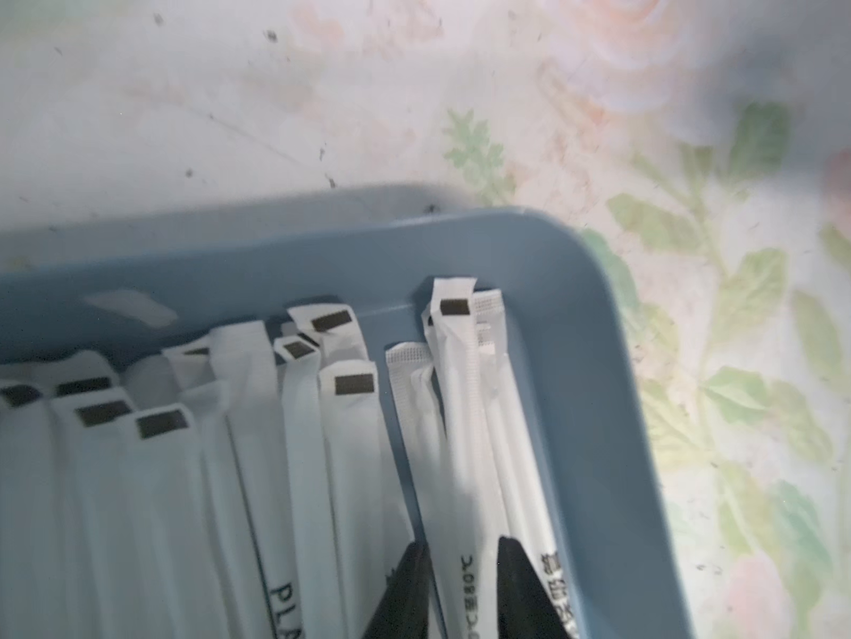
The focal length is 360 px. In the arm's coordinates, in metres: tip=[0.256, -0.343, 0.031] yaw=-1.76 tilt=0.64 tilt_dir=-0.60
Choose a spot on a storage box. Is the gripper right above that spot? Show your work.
Storage box: at (599, 387)
Going straight down, the gripper lands at: (457, 538)
Error right in the picture ~ 0.035 m
Error up in the picture ~ 0.038 m
Picture right, in the arm's axes = (cos(yaw), sin(yaw)) = (cos(-1.76), sin(-1.76)) = (-0.188, -0.982)
Picture up, in the arm's axes = (-sin(yaw), cos(yaw)) = (0.982, -0.188)
Move = error right * picture right + error up * picture up = 0.035 * (-0.188, -0.982) + 0.038 * (0.982, -0.188) = (0.031, -0.042) m
Target = tip + move = (0.256, -0.343) + (0.031, -0.042) = (0.287, -0.385) m
Length of the move = sqrt(0.031**2 + (-0.042)**2) = 0.052 m
Lined up (within 0.02 m)? 0.052 >= 0.02, so no
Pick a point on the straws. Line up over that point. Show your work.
Straws: at (461, 442)
Going straight down, the gripper lands at: (457, 538)
Error right in the picture ~ 0.002 m
Error up in the picture ~ 0.024 m
Picture right, in the arm's axes = (cos(yaw), sin(yaw)) = (cos(-1.76), sin(-1.76)) = (-0.188, -0.982)
Picture up, in the arm's axes = (-sin(yaw), cos(yaw)) = (0.982, -0.188)
Move = error right * picture right + error up * picture up = 0.002 * (-0.188, -0.982) + 0.024 * (0.982, -0.188) = (0.023, -0.006) m
Target = tip + move = (0.256, -0.343) + (0.023, -0.006) = (0.279, -0.349) m
Length of the move = sqrt(0.023**2 + (-0.006)**2) = 0.024 m
Already lined up (within 0.02 m)? 0.024 >= 0.02, so no
